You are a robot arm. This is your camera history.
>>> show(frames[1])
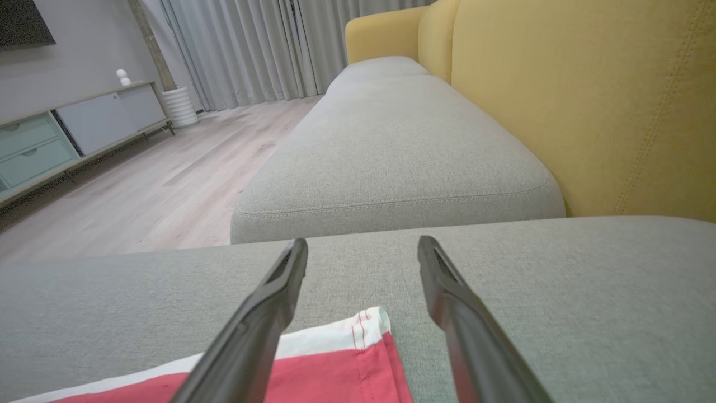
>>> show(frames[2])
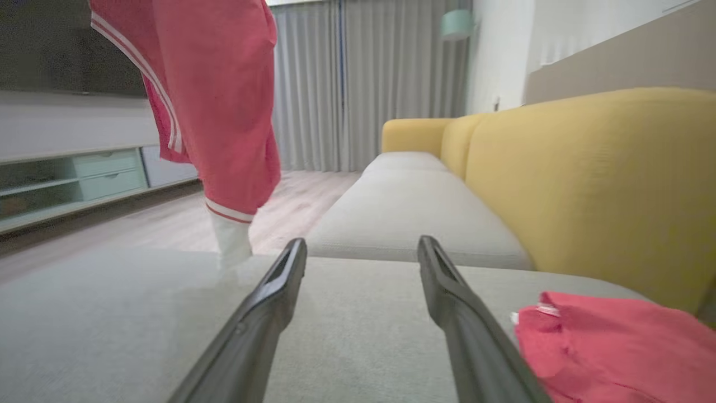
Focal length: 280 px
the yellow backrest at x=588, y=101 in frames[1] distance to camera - 382 millimeters
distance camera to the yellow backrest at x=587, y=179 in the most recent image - 510 millimeters
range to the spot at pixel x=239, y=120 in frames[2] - 322 millimeters
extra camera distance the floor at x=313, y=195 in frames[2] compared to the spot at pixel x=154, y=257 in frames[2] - 2043 millimeters
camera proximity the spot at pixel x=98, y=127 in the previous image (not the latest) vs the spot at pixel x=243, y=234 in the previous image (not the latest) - The spot at pixel x=243, y=234 in the previous image (not the latest)
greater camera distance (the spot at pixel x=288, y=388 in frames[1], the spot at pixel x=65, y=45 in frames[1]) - The spot at pixel x=65, y=45 in frames[1]
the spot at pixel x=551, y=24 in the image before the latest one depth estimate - 456 millimeters
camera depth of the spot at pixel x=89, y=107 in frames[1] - 1819 millimeters
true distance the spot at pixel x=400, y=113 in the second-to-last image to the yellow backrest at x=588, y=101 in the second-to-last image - 402 millimeters
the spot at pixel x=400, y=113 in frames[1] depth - 700 millimeters
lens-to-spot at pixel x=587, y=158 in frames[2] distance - 508 millimeters
